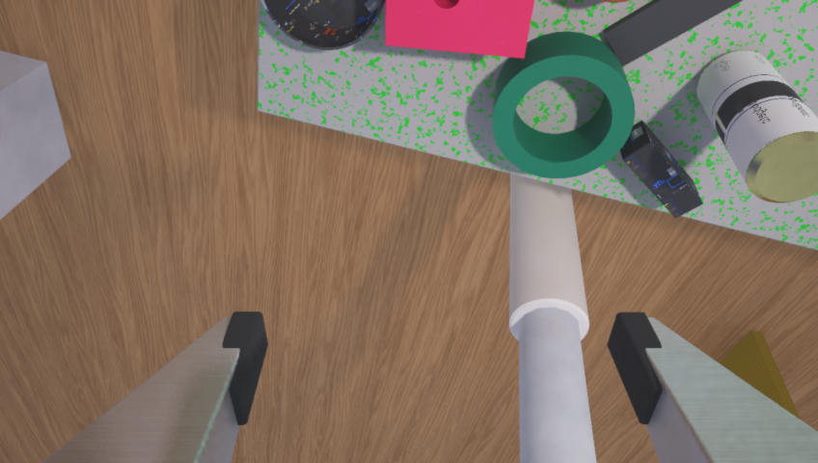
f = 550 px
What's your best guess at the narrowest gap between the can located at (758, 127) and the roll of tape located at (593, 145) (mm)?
54 millimetres

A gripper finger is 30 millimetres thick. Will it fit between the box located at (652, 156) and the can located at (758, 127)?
Yes

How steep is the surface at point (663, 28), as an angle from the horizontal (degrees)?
0°

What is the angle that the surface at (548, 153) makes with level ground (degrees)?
90°

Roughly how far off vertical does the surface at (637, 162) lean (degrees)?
90°

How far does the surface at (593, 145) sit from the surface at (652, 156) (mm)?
50 millimetres

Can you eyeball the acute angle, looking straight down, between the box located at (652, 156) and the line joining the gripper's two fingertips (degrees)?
43°

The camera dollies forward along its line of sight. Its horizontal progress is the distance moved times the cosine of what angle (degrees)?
49°

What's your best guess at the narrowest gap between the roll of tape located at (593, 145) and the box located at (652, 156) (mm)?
13 millimetres

